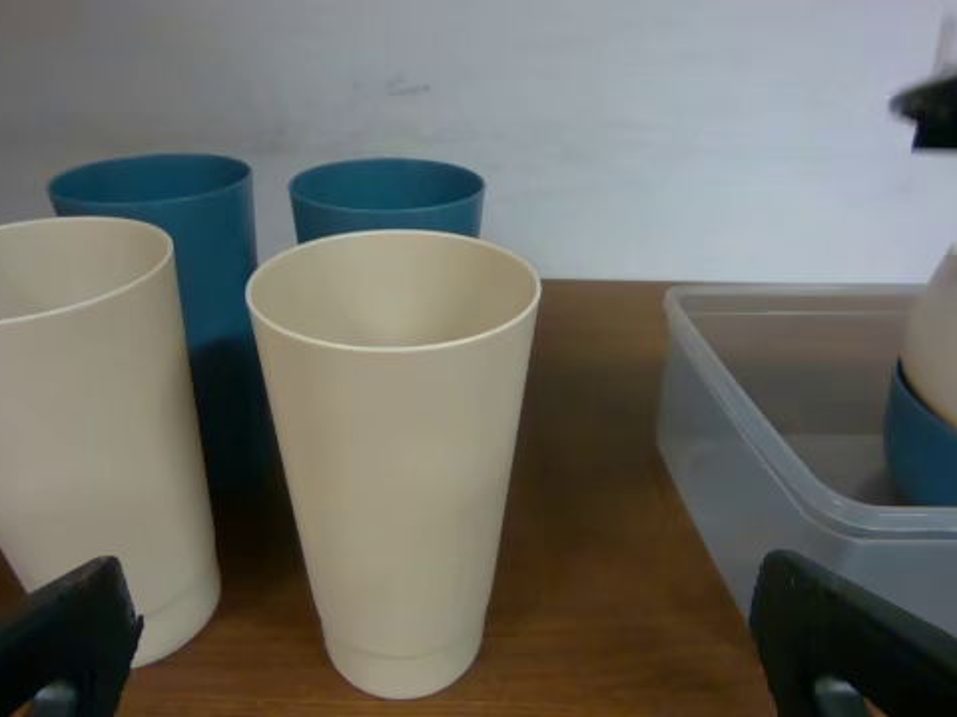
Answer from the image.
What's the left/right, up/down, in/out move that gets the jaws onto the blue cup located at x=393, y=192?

2.9 cm left, 0.3 cm up and 26.6 cm forward in the hand's frame.

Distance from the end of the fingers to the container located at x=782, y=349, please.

35.4 cm in a straight line.

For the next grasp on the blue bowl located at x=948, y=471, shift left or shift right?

It's right for the blue bowl located at x=948, y=471.

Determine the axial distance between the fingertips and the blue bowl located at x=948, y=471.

Estimated 17.8 cm.

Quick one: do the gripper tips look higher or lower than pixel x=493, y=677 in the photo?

In the photo, the gripper tips appear higher than pixel x=493, y=677.

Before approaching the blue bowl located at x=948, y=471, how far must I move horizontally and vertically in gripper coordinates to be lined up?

The in-plane displacement from the gripper axis to the blue bowl located at x=948, y=471 amounts to 23.4 cm right and 10.7 cm down.

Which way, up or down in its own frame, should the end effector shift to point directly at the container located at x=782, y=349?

To aim directly at the container located at x=782, y=349, the end effector must shift, in its own frame, down.

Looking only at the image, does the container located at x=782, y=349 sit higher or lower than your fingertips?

The container located at x=782, y=349 is higher in the image.

